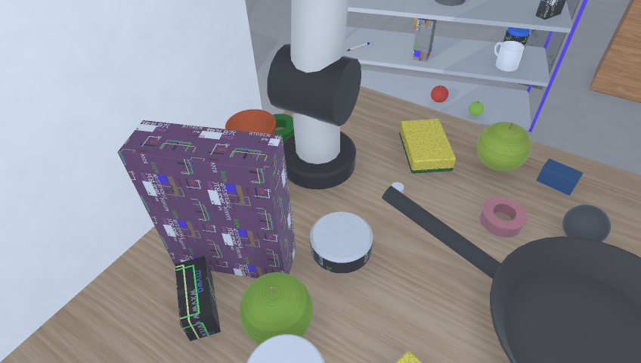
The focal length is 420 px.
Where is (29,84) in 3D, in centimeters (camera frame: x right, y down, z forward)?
(-42.0, -14.0, 60.1)

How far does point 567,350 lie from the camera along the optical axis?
0.474 meters

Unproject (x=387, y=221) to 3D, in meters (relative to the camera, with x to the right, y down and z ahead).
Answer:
(0.099, 0.060, 0.616)

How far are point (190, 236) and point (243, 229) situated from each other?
0.265 feet

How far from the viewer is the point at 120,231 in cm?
85.3

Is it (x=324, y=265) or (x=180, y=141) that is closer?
(x=180, y=141)

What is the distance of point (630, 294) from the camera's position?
51.7 cm

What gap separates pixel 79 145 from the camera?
27.74 inches

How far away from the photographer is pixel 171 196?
1.513ft

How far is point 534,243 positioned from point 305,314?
1.002 feet

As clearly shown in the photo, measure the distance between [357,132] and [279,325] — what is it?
0.416 meters

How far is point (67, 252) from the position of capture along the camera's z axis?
763mm

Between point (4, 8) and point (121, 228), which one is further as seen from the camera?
point (121, 228)

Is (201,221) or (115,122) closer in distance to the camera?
(201,221)

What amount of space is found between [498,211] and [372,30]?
57.87 inches

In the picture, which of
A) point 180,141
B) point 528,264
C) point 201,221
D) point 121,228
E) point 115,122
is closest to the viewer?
point 180,141

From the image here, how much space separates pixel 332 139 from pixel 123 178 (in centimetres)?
44.2

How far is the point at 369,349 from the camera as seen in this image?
0.486 meters

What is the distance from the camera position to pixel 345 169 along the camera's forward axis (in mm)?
651

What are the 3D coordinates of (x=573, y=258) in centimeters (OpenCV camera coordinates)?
(32.6, 9.9, 53.8)

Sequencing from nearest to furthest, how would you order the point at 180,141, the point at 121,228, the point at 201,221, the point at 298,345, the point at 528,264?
the point at 298,345, the point at 180,141, the point at 201,221, the point at 528,264, the point at 121,228

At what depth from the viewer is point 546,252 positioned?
21.11 inches

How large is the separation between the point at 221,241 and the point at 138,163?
0.449 ft
